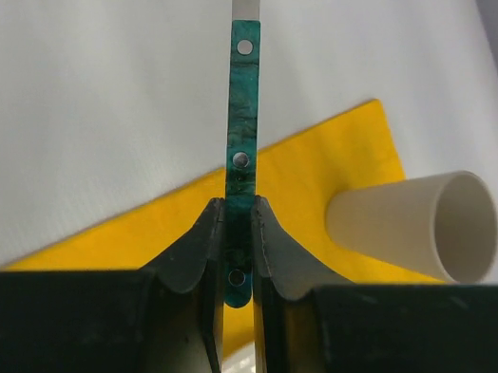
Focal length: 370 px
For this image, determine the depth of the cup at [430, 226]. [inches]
~10.2 in
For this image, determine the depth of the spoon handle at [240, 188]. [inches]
~5.7 in
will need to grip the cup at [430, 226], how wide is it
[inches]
~2.8 in
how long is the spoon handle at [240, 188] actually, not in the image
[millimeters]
~112 mm
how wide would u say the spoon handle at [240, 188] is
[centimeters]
~1.1 cm
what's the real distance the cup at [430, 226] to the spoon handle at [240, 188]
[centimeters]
~18.1 cm
